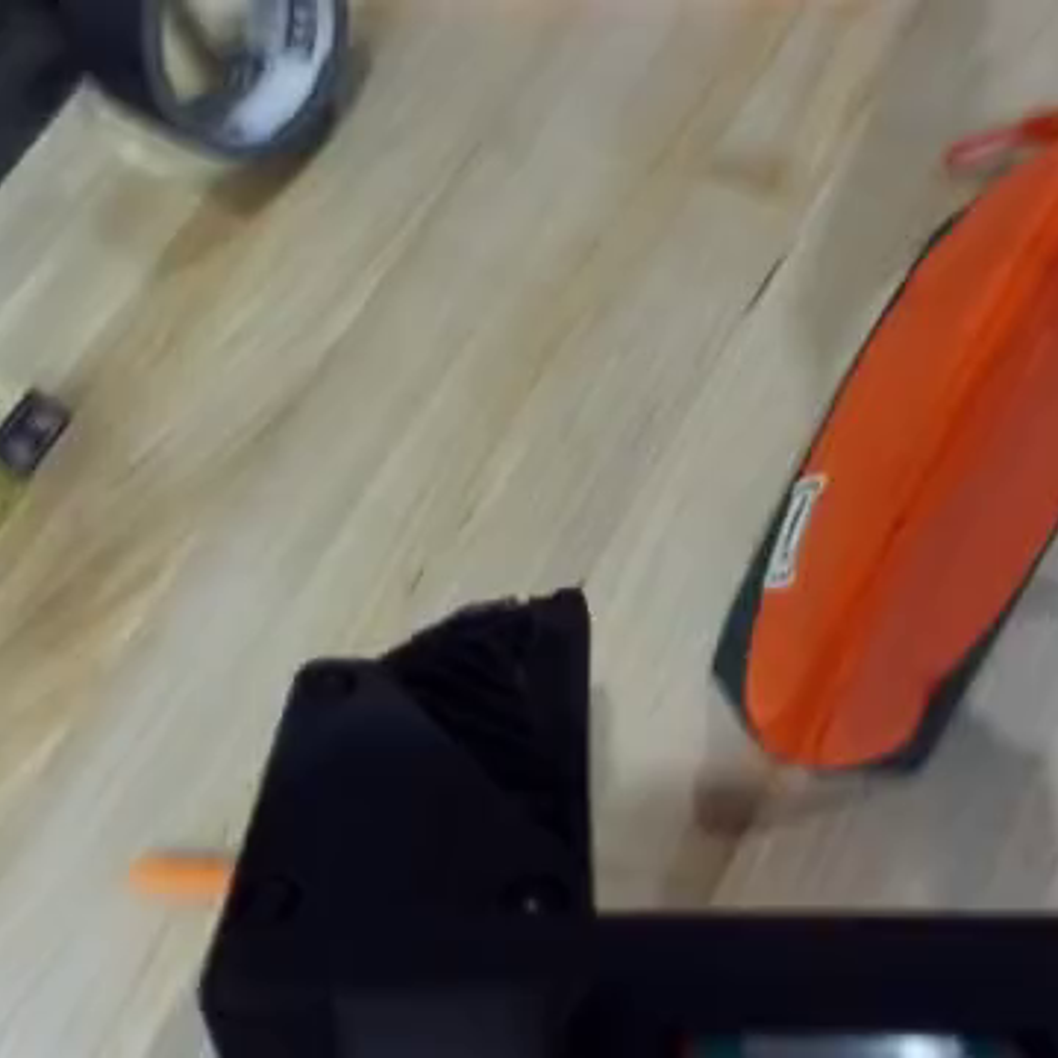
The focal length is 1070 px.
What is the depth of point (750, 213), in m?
0.427
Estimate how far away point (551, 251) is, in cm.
43.0
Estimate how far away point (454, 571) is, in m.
0.393
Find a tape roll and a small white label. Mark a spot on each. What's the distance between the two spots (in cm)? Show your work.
Tape roll: pixel (224, 72), depth ~ 45.0 cm
Small white label: pixel (780, 574), depth ~ 34.2 cm
Offset in the image plane ~ 29.8 cm
Depth offset = 45.0 - 34.2 = 10.8 cm
Straight-line distance = sqrt(offset in the image plane**2 + depth offset**2) = sqrt(29.8**2 + 10.8**2) = 31.7 cm
